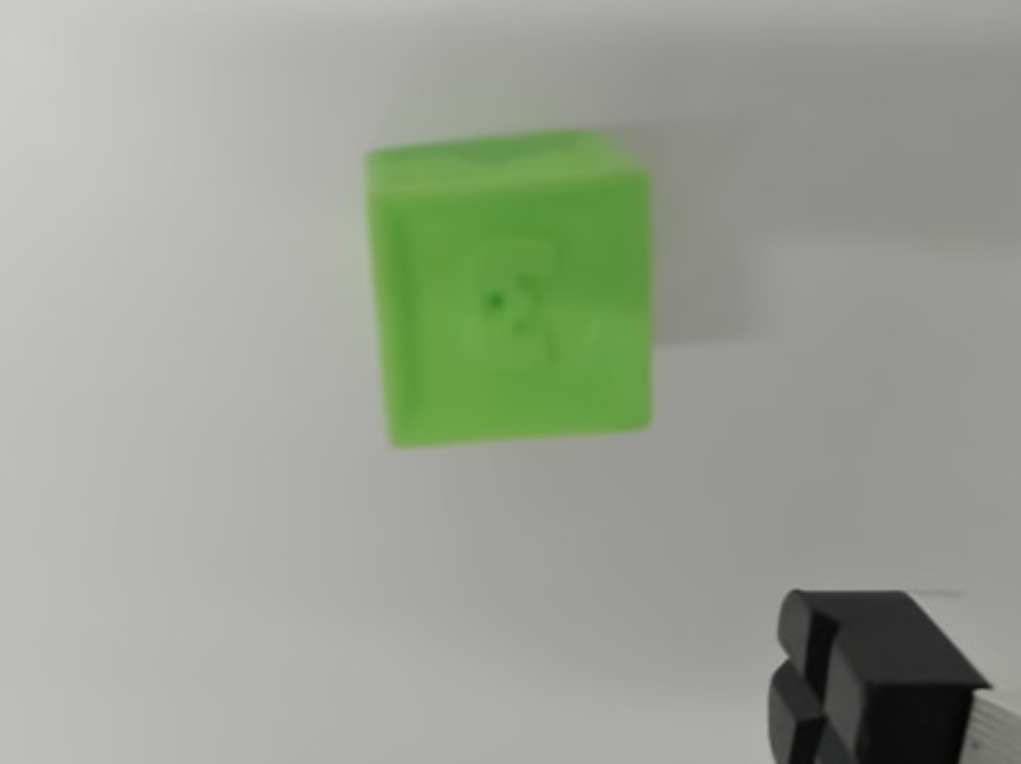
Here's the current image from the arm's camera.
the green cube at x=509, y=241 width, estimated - 0.054 m.
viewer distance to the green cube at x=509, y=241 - 0.225 m.
